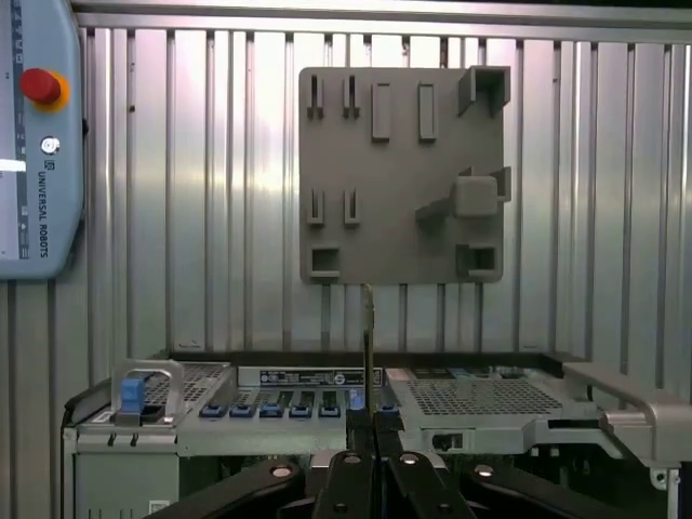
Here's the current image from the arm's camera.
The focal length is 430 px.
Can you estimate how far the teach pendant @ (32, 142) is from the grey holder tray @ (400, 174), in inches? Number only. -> 13.7
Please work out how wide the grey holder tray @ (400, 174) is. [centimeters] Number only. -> 20.2
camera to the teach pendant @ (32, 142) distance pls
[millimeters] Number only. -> 393
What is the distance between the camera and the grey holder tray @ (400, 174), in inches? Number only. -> 17.0
